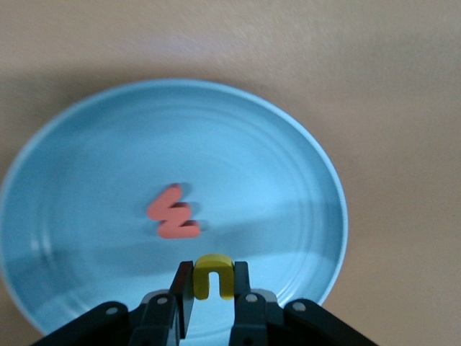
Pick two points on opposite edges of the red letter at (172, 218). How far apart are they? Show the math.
True size: about 3.1 cm
Edge pixels: (160, 194), (182, 238)
Size in the image = sqrt((182 - 160)^2 + (238 - 194)^2) = 49 px
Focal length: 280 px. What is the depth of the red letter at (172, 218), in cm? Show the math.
Depth = focal length * true size / size in the image = 280 * 3.1 / 49 = 17.7 cm
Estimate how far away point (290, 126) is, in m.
0.144
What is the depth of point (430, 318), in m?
0.244
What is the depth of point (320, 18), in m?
0.151
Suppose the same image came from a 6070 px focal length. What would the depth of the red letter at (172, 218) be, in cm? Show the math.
Depth = focal length * true size / size in the image = 6070 * 3.1 / 49 = 384.0 cm
